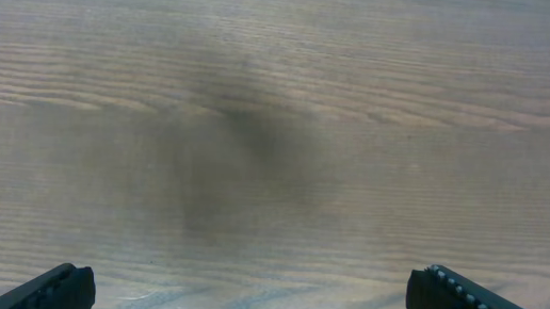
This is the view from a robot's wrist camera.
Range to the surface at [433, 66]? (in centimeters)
About 46.0 cm.
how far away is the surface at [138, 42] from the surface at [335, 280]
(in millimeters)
About 347 mm.
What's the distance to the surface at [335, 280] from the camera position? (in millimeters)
About 340 mm.
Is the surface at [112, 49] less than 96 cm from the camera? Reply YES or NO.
YES.
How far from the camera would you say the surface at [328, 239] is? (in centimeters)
About 35.5 cm.
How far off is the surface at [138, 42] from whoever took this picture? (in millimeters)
About 405 mm.
